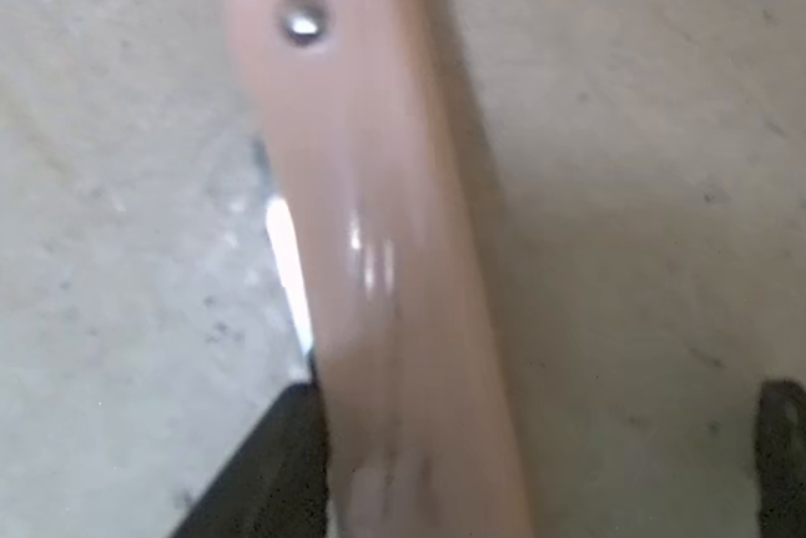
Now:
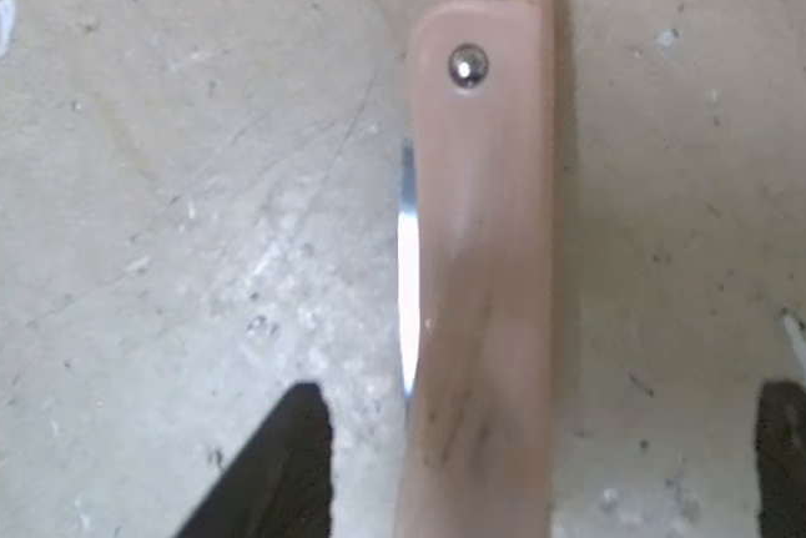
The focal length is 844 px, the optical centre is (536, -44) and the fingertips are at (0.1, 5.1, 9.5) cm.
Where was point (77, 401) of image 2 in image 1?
[6, 452]
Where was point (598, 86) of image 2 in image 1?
out of view
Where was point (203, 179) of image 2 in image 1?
[129, 163]
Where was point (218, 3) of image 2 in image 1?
out of view
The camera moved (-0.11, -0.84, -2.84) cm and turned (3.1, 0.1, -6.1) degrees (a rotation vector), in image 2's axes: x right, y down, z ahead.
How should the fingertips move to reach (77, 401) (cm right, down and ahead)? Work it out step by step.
In image 1: (6, 452)
Lens distortion: small
Corrected for the turn = (6, 452) rotated by (-3.1, -0.1, 6.1) degrees = (-67, 454)
Parallax in x = -67 - 77 = -144 px
Pixels from centre = -67 - 536 = -603 px
Depth = (focal length * move right - pixels from centre * move ahead) / parallax = (844 * (-0.11) - (-603) * (-2.84)) / (-144) = (-92.84 - 1712.52) / (-144) = -1805.36 / (-144) = 12.5 cm
Right of the camera: about -6.8 cm
Down from the camera: about 6.2 cm
Offset = (right, down, depth) - fingertips = (-6.8, 6.2, 12.5) - (0.1, 5.1, 9.5) = (-6.9, 1.1, 3.0) cm
Between the fingers? no
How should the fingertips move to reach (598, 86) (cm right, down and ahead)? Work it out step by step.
In image 1: out of view, so can't triangulate
Depth: about 12.8 cm
Right of the camera: about 0.9 cm
Down from the camera: about 1.8 cm
Offset = (right, down, depth) - fingertips = (0.9, 1.8, 12.8) - (0.1, 5.1, 9.5) = (0.8, -3.3, 3.3) cm
Between the fingers? no
